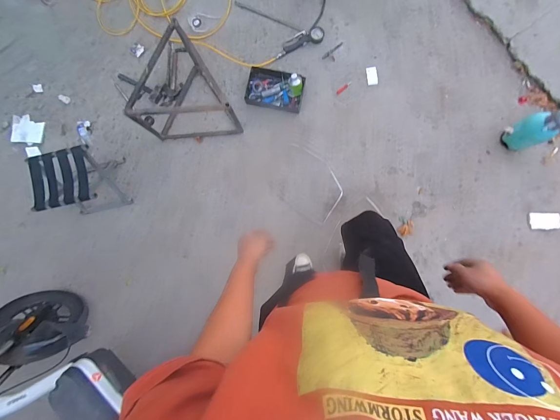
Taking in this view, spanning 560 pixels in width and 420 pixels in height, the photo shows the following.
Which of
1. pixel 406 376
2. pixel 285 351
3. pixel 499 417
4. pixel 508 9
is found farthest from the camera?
pixel 508 9

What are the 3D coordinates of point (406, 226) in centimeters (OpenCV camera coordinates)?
(64.1, 8.3, 139.1)

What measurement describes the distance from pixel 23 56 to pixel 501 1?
2471 mm

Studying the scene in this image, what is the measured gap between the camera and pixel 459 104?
1438 millimetres

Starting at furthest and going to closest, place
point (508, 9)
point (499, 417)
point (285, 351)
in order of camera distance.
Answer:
point (508, 9) → point (285, 351) → point (499, 417)

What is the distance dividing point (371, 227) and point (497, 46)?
4.451 ft

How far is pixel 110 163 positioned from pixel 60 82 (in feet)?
1.73

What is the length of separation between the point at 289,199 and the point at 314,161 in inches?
9.26

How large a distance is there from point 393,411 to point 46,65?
81.36 inches

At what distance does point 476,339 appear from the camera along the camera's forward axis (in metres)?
0.23

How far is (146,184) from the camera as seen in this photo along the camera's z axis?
4.896 feet

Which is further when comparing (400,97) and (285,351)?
(400,97)

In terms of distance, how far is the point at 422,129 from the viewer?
4.707 feet

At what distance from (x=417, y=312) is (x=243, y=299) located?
0.30 meters

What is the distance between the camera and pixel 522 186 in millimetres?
1396

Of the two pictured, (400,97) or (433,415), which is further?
(400,97)

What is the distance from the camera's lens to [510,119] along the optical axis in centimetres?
139.4

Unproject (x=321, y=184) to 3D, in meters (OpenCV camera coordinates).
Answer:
(0.214, -0.133, 1.422)

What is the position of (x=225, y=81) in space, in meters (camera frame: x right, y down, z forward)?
(-0.296, -0.691, 1.481)

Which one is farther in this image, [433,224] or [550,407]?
[433,224]

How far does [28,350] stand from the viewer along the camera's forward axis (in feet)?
3.78

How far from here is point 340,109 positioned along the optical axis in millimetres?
1456

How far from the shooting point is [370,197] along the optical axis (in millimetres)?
1434
